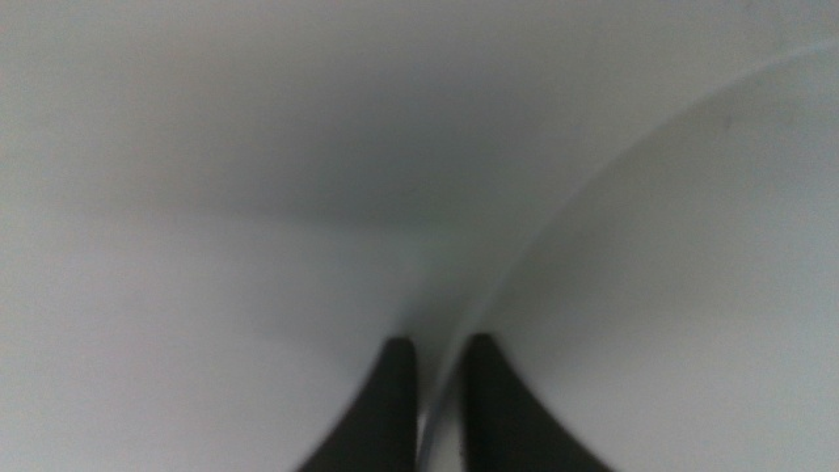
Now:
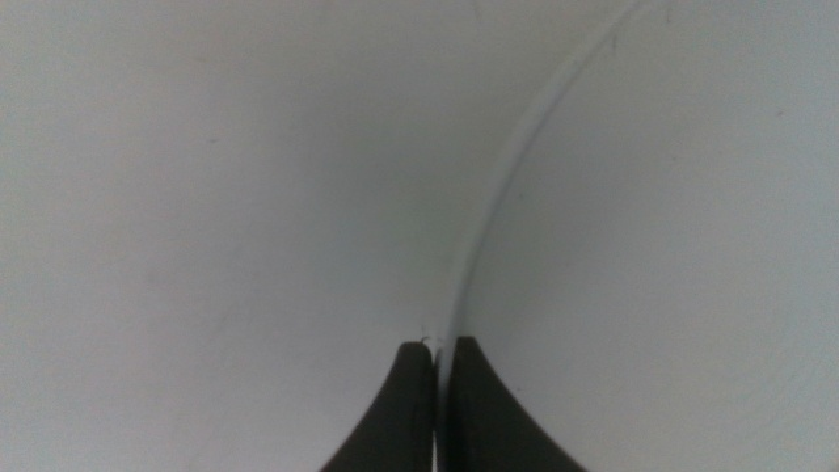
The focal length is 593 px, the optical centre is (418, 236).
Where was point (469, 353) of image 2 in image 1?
on the gripper
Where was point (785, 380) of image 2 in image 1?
out of view
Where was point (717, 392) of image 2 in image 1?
out of view
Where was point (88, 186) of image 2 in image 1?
out of view
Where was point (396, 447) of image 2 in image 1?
on the gripper
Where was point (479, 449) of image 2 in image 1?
on the gripper
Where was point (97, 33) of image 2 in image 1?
out of view
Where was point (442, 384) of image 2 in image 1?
on the gripper
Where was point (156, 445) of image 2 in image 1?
out of view
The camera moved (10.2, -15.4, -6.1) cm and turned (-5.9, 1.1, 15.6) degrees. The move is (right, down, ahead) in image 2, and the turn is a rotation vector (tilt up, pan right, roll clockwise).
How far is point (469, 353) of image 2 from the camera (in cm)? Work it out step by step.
Match in image 1: it moves with the camera, so can't triangulate
Depth ≈ 11.0 cm
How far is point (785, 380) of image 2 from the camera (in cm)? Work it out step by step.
Match in image 1: out of view, so can't triangulate
Depth ≈ 16.1 cm
